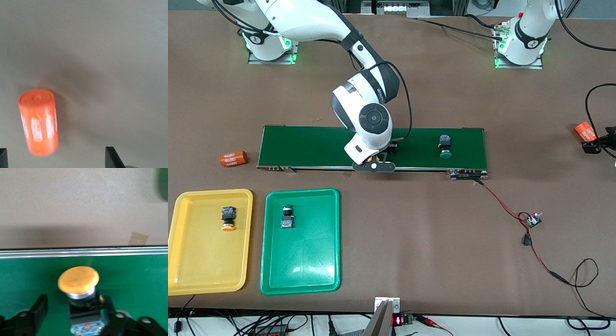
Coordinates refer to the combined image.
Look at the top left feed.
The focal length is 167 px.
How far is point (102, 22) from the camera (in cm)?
16.9
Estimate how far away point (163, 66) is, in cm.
17.4
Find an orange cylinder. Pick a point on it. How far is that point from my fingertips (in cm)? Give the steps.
Where the fingertips would meet: pixel (57, 151), depth ~ 16.4 cm
Orange cylinder: pixel (38, 121), depth ~ 20.6 cm
Forward = object depth - fingertip depth = 20.6 - 16.4 = 4.2 cm
Right of the fingertips ~ -2.6 cm
Down from the fingertips ~ -2.2 cm
Total distance = sqrt(forward**2 + right**2 + down**2) = sqrt(4.2**2 + (-2.6)**2 + (-2.2)**2) = 5.4 cm
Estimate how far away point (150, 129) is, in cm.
21.5
